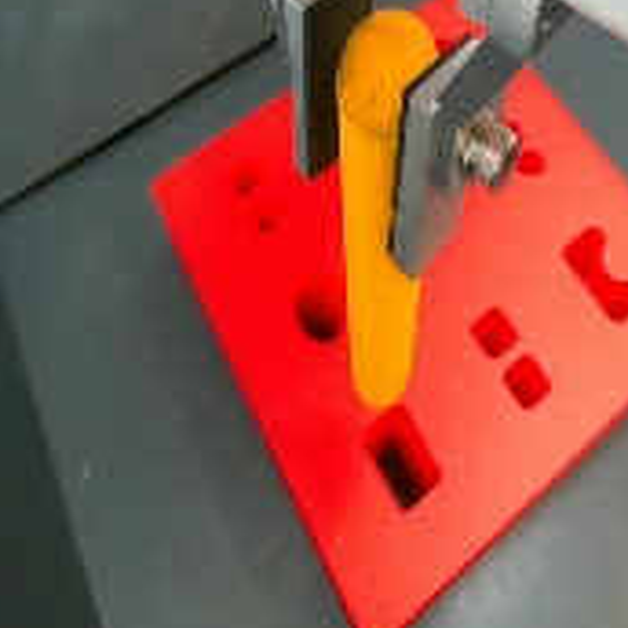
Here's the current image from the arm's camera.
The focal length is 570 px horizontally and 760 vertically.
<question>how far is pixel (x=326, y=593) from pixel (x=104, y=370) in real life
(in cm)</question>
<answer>16.7</answer>
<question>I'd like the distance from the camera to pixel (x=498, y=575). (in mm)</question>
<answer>297</answer>
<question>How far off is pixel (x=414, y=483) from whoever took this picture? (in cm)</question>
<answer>31.1</answer>
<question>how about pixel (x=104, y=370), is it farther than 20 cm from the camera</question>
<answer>yes</answer>
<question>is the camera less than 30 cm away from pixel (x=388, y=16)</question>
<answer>yes</answer>
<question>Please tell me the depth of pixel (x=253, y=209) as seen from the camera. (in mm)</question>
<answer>331</answer>
